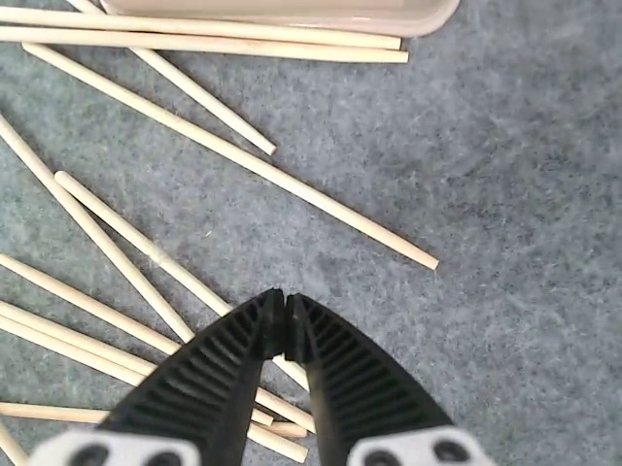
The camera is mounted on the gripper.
dist the surface at 177,429 to the surface at 268,377 (cm) = 10.9
greater camera distance (the surface at 177,429, the surface at 187,334) = surface at 187,334
the surface at 330,41 depth value (cm) = 17.0
